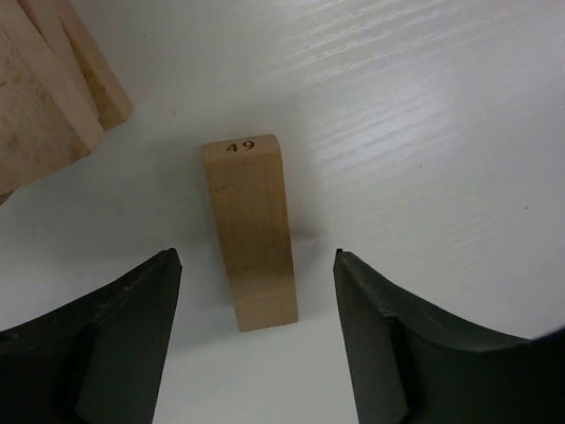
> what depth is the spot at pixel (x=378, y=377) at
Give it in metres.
0.092 m
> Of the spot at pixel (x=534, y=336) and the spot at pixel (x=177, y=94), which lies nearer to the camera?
the spot at pixel (x=177, y=94)
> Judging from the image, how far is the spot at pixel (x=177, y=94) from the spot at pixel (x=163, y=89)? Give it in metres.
0.004 m
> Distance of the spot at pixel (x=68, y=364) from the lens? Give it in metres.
0.071 m
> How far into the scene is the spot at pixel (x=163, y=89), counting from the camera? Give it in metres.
0.126 m
